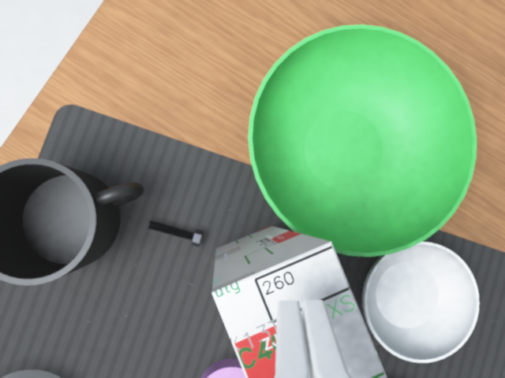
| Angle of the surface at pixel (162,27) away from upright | 90 deg |
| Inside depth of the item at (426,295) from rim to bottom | 1 inch |
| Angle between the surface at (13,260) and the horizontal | 89 deg |
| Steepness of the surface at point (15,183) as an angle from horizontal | 89 deg |
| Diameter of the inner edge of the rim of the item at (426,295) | 4 inches |
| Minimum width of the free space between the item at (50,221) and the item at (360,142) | 3 inches |
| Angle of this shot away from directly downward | 6 deg |
